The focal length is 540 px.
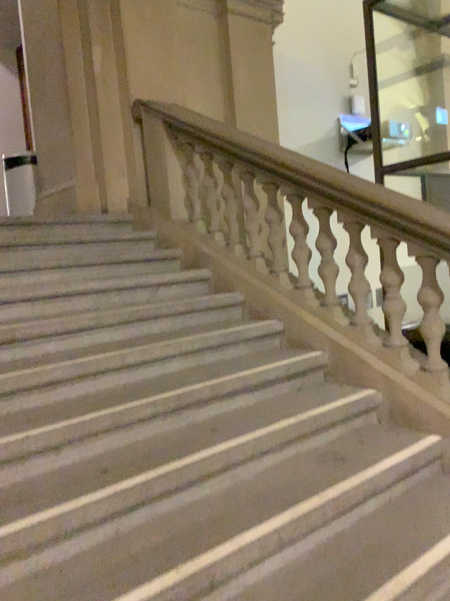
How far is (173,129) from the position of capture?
3780 mm

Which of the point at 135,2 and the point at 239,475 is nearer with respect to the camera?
the point at 239,475

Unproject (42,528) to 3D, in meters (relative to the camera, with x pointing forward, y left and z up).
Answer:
(1.58, 0.53, -0.66)

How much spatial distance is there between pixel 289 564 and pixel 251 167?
7.53 feet

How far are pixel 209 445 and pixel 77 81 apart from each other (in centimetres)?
326

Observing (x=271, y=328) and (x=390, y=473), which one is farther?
(x=271, y=328)

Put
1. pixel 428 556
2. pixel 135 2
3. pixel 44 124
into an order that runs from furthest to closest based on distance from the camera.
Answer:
pixel 44 124, pixel 135 2, pixel 428 556

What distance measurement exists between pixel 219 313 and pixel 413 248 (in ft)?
3.71

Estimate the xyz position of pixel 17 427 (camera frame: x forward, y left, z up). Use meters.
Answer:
(1.91, 0.74, -0.45)

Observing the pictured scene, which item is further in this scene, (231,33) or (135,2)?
(231,33)

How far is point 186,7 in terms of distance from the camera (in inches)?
178

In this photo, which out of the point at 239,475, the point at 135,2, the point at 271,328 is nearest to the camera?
the point at 239,475

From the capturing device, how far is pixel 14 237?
11.5ft

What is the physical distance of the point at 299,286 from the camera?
3150 mm

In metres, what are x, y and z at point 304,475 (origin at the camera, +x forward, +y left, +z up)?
(2.02, -0.30, -0.65)

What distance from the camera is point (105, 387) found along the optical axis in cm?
224

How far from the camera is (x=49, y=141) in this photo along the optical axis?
4551 mm

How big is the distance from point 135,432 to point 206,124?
2241mm

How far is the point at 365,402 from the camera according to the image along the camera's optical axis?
2.54 metres

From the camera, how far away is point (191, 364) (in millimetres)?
2559

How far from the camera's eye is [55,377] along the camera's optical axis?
224 cm

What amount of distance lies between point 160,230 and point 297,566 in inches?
105

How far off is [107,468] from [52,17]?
12.7ft
